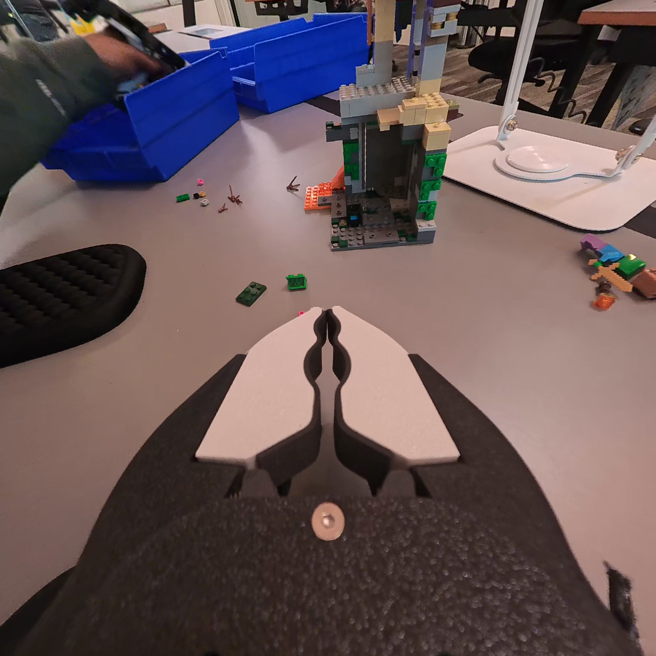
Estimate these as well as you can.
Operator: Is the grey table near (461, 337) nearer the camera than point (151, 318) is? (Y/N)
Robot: Y
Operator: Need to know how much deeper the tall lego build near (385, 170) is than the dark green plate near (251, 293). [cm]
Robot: About 6.1 cm further away.
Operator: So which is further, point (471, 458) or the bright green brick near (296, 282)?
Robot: The bright green brick near (296, 282) sits farther back.
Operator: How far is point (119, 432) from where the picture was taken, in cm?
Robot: 18.0 cm, roughly.
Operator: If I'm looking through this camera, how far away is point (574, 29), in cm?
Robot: Roughly 119.5 cm from the viewpoint.
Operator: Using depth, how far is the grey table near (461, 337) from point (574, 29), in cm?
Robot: I'd say 191.0 cm.
